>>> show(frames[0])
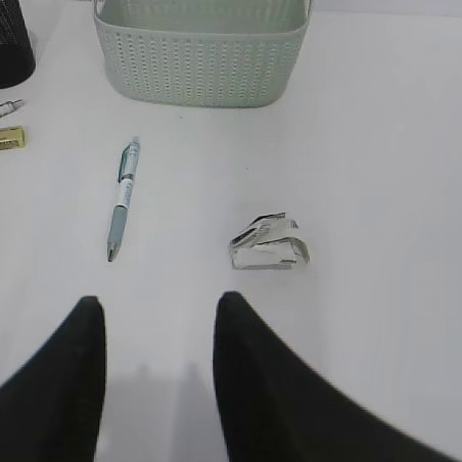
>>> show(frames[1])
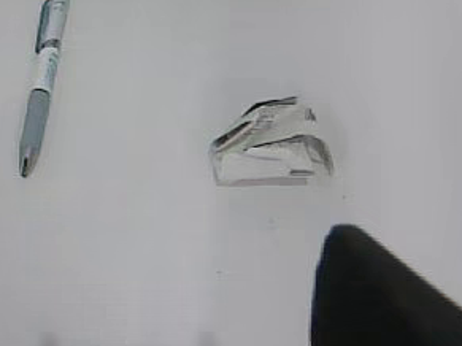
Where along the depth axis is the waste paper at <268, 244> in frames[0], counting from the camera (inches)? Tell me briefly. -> 15.8 inches or so.
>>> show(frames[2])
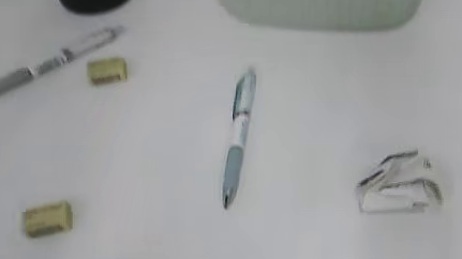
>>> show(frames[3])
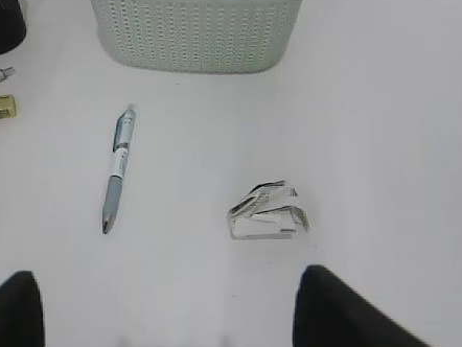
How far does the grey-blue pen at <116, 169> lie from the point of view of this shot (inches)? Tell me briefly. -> Maybe 16.9 inches.
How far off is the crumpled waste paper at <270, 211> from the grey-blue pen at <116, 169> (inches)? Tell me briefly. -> Close to 5.2 inches.
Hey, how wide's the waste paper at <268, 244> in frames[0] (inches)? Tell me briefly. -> It measures about 2.2 inches.
